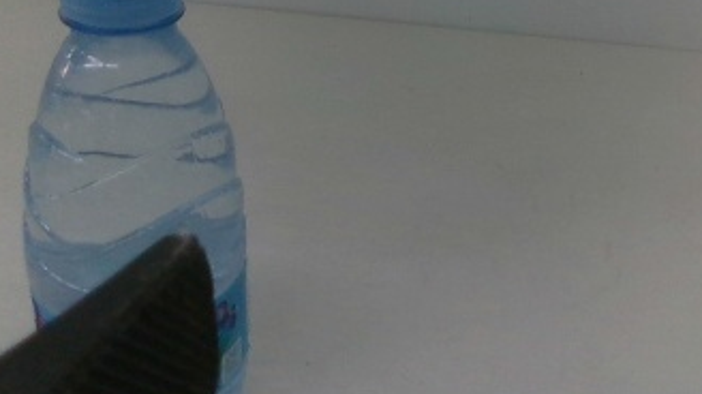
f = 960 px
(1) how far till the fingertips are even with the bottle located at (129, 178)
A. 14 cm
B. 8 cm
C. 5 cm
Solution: A. 14 cm
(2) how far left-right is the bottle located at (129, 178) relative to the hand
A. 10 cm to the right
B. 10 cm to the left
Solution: B. 10 cm to the left
